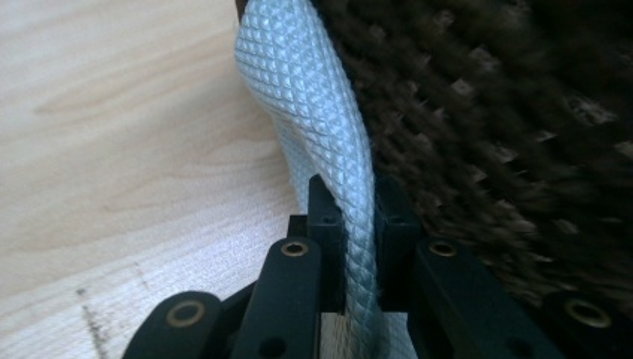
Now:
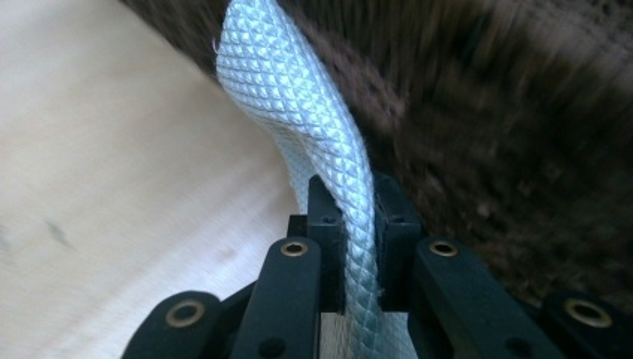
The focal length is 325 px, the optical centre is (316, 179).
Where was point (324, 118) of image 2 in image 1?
moved
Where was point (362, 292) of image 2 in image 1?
moved
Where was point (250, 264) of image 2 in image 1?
out of view
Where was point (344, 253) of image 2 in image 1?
moved
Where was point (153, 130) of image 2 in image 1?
hidden
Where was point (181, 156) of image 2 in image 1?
hidden
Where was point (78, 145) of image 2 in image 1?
[203, 230]
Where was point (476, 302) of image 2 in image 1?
on the gripper
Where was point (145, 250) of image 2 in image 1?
out of view
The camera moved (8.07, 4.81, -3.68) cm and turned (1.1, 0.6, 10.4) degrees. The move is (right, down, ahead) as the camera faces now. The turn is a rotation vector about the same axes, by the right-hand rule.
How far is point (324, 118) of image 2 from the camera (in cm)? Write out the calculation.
Match in image 1: it moved, so can't triangulate
Depth by eye ≈ 8.6 cm
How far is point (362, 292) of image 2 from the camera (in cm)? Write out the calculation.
Match in image 1: it moved, so can't triangulate
Depth by eye ≈ 8.0 cm
